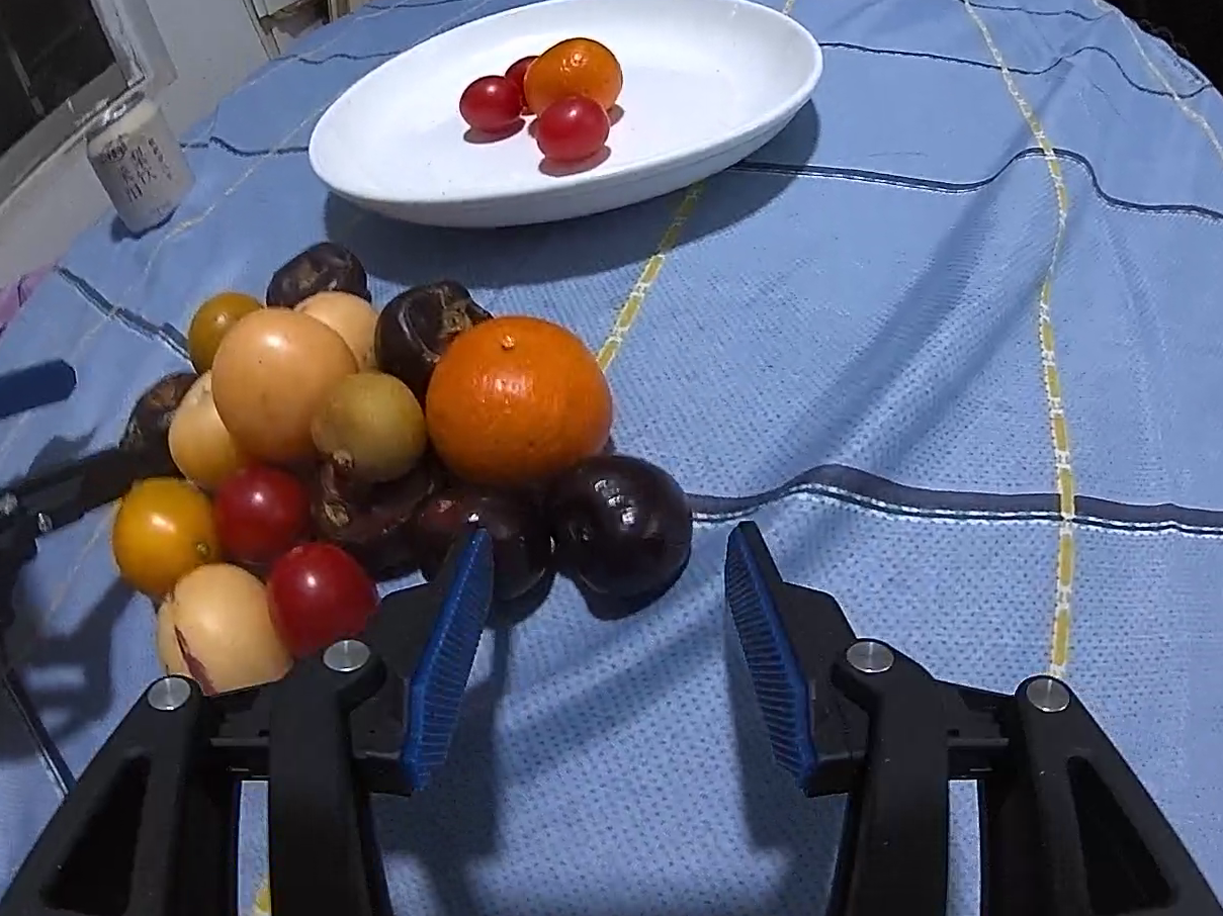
Cropping in from just one edge, from which edge, bottom or top, would the small red tomato near (324, 598) survive longer than the orange near (520, 400)? top
Filling the blank in 'the orange near (520, 400) is to the ___ of the small red tomato near (324, 598)', which word makes it true, left or right? right
Which way should I slide the picture under the crop box to centre the small red tomato near (324, 598), left or right? right
Going from the bottom of the image toward the top, which do you get to later: the orange near (520, 400) or the small red tomato near (324, 598)? the orange
